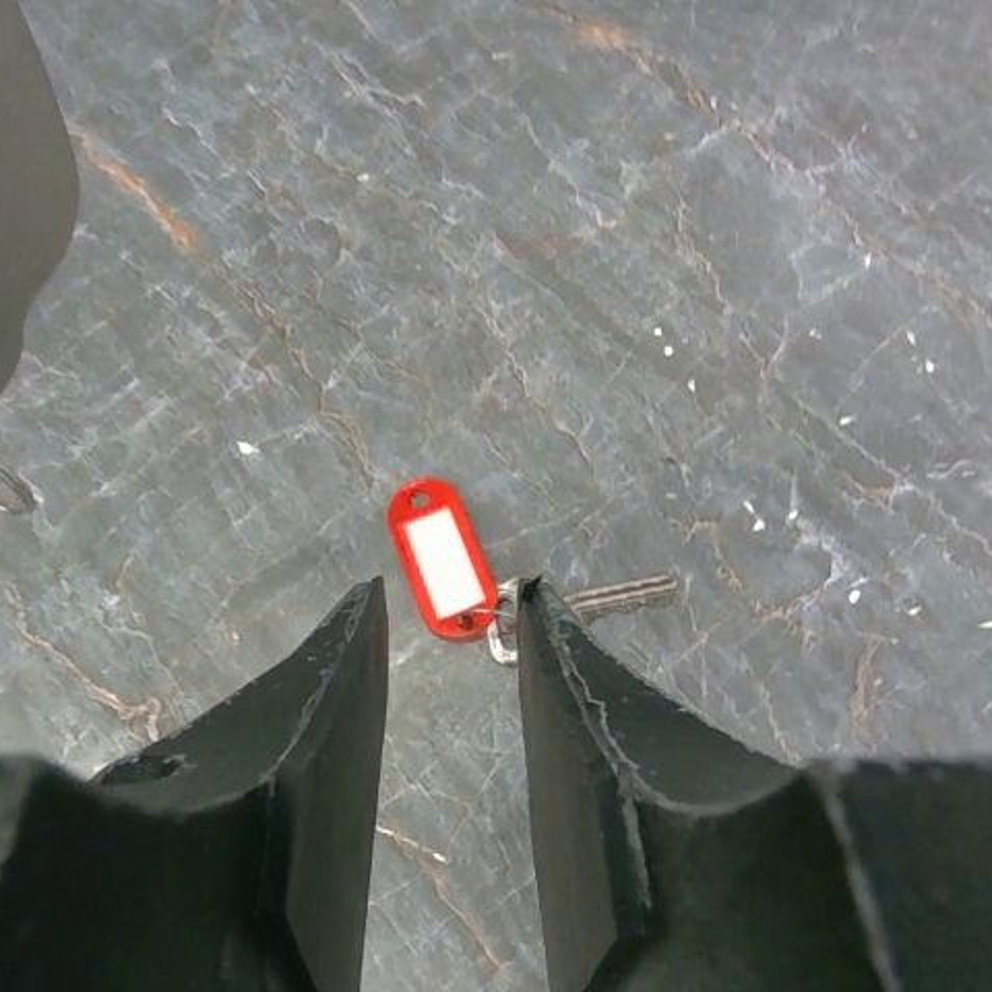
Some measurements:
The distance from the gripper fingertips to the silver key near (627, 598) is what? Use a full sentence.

The gap from the gripper tips to the silver key near (627, 598) is around 10.7 cm.

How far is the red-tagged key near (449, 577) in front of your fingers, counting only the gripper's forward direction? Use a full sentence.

In the pointing direction, the distance still to close between the jaws and the red-tagged key near (449, 577) is 5.5 cm.

